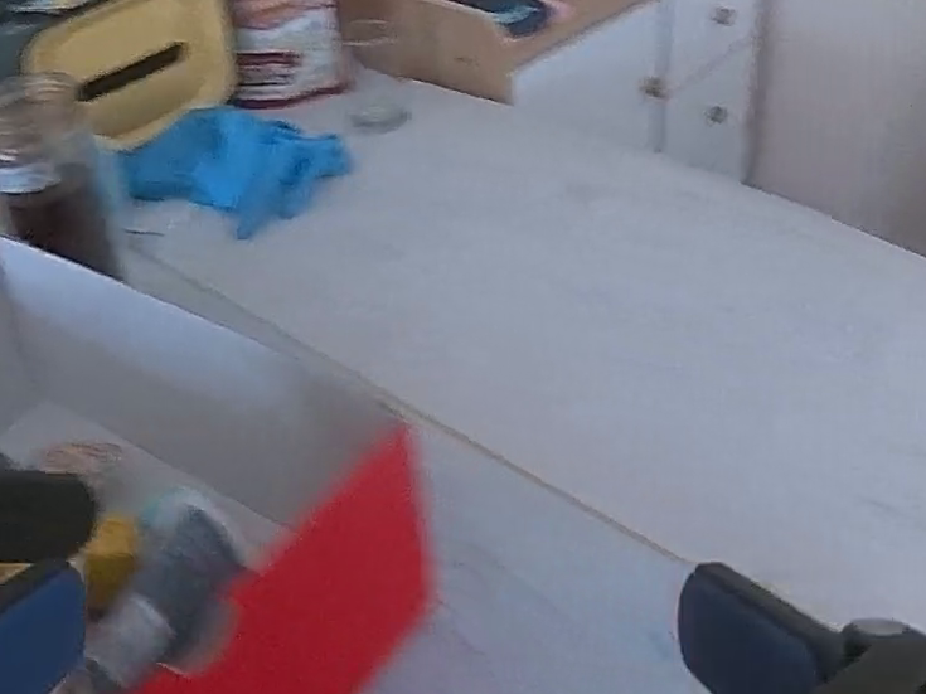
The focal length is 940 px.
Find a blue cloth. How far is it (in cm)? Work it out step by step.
Pixel: (229, 161)
Edge pixels: (221, 211), (248, 113)
Size in pixels = sqrt((248 - 221)^2 + (211 - 113)^2) = 102 px
Actual size: about 7.4 cm
Depth = focal length * actual size / size in pixels = 940 * 7.4 / 102 = 68.2 cm
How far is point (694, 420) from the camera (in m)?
0.457
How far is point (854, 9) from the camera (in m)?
1.056
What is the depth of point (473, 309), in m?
0.547
